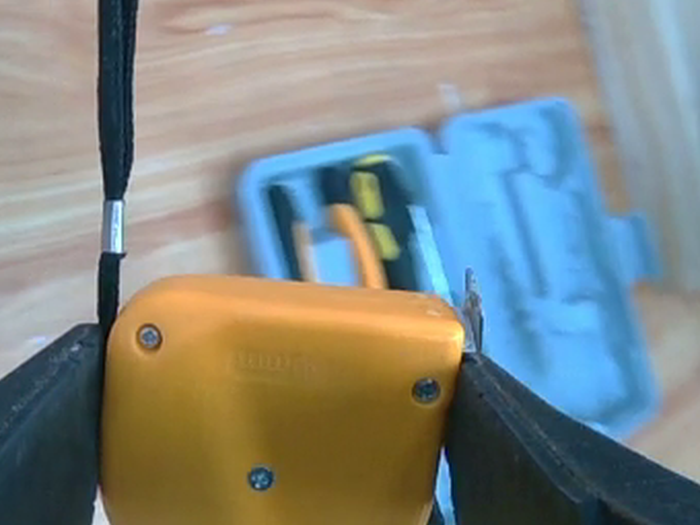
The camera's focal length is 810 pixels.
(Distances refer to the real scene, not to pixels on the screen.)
The estimated distance from pixel (40, 309) to pixel (291, 66) is 176 mm.
The actual distance between pixel (610, 482) and pixel (7, 400) is close to 72 mm.
Pixel (7, 400) lies at roughly 100 mm from the camera.
Comparing pixel (470, 478) and pixel (517, 357), the smaller distance from the camera belongs to pixel (470, 478).
Pixel (291, 66) appears at a camera distance of 400 mm.
The z-distance from the camera to pixel (610, 482) is 83 mm.
Of pixel (40, 309) and pixel (476, 77), the camera is farther from pixel (476, 77).
